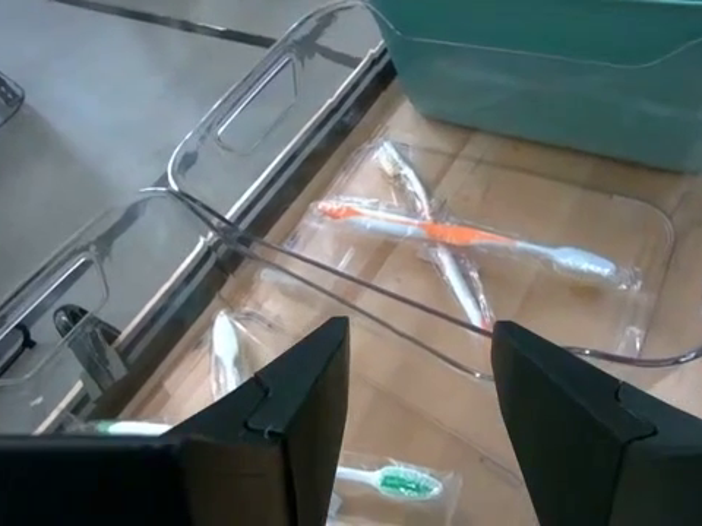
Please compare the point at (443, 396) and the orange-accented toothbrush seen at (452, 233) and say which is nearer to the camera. point at (443, 396)
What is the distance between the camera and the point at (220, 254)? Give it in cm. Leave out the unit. 32.7
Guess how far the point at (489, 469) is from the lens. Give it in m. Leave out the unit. 0.222
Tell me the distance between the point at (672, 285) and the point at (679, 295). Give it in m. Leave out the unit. 0.007
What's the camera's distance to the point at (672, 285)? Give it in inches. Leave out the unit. 9.8
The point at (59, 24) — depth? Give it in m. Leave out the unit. 2.994
